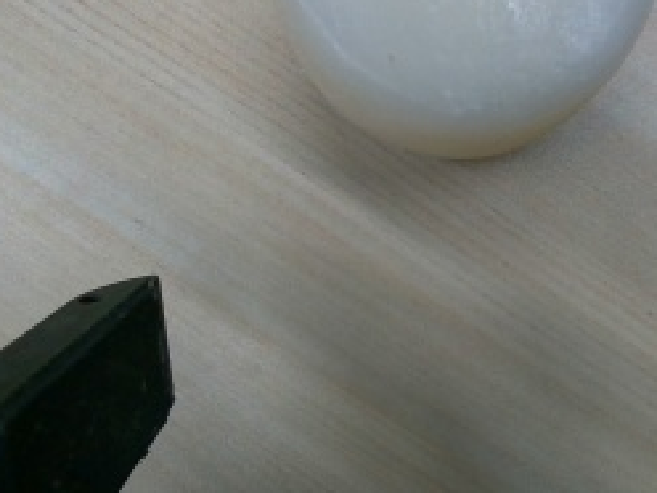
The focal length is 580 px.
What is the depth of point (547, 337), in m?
0.13
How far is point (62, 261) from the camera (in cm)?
12.6
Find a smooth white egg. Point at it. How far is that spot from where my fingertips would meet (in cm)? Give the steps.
Where the fingertips would meet: pixel (441, 292), depth ~ 11.2 cm
Smooth white egg: pixel (462, 38), depth ~ 8.5 cm
Forward = object depth - fingertip depth = 8.5 - 11.2 = -2.7 cm
Right of the fingertips ~ 0.1 cm
Down from the fingertips ~ -3.9 cm
Distance = sqrt(forward**2 + right**2 + down**2) = sqrt((-2.7)**2 + 0.1**2 + (-3.9)**2) = 4.7 cm
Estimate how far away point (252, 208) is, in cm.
12.6
